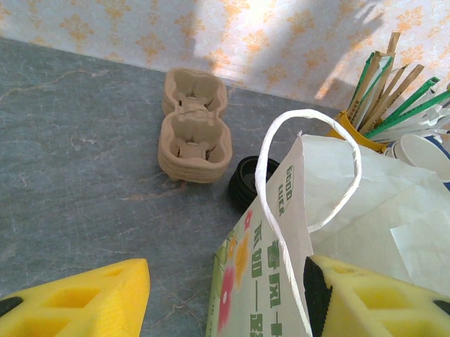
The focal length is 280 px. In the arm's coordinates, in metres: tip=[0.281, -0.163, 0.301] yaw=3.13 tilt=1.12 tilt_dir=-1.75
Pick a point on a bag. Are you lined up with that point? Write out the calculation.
Bag: pixel (256, 301)
Going straight down, the gripper lands: below the picture
Gap right in the picture ~ 0.059 m
Gap up in the picture ~ 0.013 m
Picture right, in the arm's axes = (cos(yaw), sin(yaw)) = (cos(3.13), sin(3.13)) = (-1.000, 0.012)
Picture up, in the arm's axes = (-sin(yaw), cos(yaw)) = (-0.012, -1.000)
Move = gap right * picture right + gap up * picture up = 0.059 * (-1.000, 0.012) + 0.013 * (-0.012, -1.000) = (-0.059, -0.012) m
New position = tip + move = (0.281, -0.163) + (-0.059, -0.012) = (0.222, -0.175) m
Length of the move = sqrt((-0.059)**2 + (-0.012)**2) = 0.060 m
Lined up (within 0.02 m)? 0.060 >= 0.02, so no
